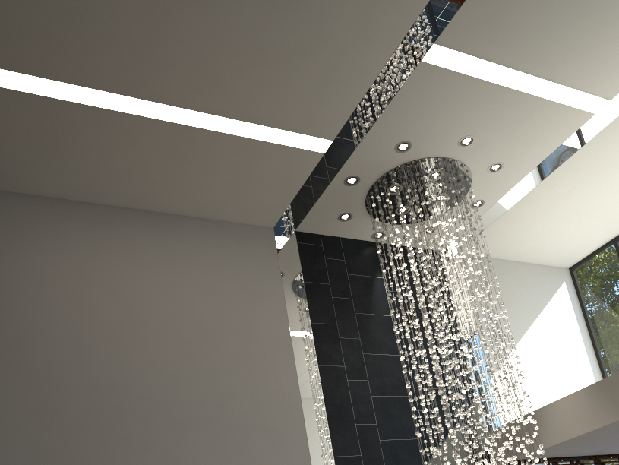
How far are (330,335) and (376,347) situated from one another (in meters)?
0.65

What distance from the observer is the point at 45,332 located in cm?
643

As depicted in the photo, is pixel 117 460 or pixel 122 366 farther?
pixel 122 366

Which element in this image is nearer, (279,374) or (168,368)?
(168,368)

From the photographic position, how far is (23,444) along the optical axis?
5.72 meters

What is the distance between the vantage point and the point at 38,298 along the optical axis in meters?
6.59

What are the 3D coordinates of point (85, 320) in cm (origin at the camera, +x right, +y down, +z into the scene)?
(-227, 88, 667)

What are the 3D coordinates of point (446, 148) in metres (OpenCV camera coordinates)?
(1.51, -0.89, 7.67)

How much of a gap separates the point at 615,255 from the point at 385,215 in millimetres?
3973

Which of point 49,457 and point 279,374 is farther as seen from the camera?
point 279,374

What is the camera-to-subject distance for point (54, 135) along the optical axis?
6.59 m

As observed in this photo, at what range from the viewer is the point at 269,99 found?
6650 millimetres

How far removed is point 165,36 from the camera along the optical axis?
5896 mm

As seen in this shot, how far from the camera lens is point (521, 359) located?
9164 mm

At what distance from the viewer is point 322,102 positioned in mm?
6785

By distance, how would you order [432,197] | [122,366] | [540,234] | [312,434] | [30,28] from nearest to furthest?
[30,28]
[122,366]
[312,434]
[432,197]
[540,234]

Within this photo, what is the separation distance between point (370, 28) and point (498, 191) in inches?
127

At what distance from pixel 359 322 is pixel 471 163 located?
2258 mm

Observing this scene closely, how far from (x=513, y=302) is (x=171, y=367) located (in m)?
5.36

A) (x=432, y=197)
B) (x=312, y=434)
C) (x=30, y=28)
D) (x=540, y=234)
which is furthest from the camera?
(x=540, y=234)

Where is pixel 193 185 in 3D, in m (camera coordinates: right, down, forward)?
(-1.26, -0.48, 7.52)

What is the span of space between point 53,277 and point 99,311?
1.83ft

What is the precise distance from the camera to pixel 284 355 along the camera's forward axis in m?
7.47
